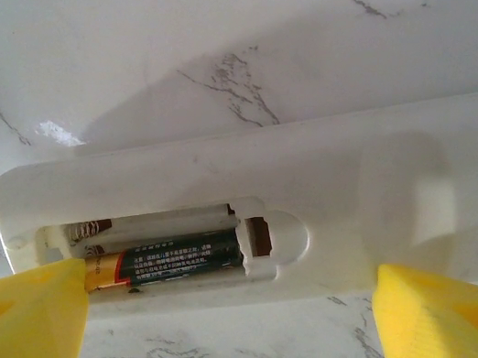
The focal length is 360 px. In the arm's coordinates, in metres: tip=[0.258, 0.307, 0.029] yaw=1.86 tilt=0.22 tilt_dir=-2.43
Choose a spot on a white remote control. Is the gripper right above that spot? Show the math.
White remote control: at (322, 166)
Where the gripper would land: (233, 277)
Gap right in the image ≈ 0.022 m
Gap up in the image ≈ 0.031 m
Image right, in the arm's axes = (cos(yaw), sin(yaw)) = (cos(1.86), sin(1.86)) = (-0.285, 0.958)
Image up, in the arm's axes = (-sin(yaw), cos(yaw)) = (-0.958, -0.285)
Move = gap right × image right + gap up × image up = 0.022 × (-0.285, 0.958) + 0.031 × (-0.958, -0.285) = (-0.036, 0.012) m
Goal = tip + move = (0.258, 0.307) + (-0.036, 0.012) = (0.222, 0.319) m
Distance to move = √((-0.036)² + 0.012²) = 0.038 m
Lined up (within 0.02 m)? 0.038 ≥ 0.02, so no
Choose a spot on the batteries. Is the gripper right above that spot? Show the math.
Batteries: at (167, 259)
Where the gripper would land: (233, 277)
Gap right in the image ≈ -0.018 m
Gap up in the image ≈ 0.004 m
Image right, in the arm's axes = (cos(yaw), sin(yaw)) = (cos(1.86), sin(1.86)) = (-0.285, 0.958)
Image up, in the arm's axes = (-sin(yaw), cos(yaw)) = (-0.958, -0.285)
Move = gap right × image right + gap up × image up = -0.018 × (-0.285, 0.958) + 0.004 × (-0.958, -0.285) = (0.001, -0.018) m
Goal = tip + move = (0.258, 0.307) + (0.001, -0.018) = (0.259, 0.289) m
Distance to move = √(0.001² + (-0.018)²) = 0.018 m
Lined up (within 0.02 m)? 0.018 < 0.02, so yes
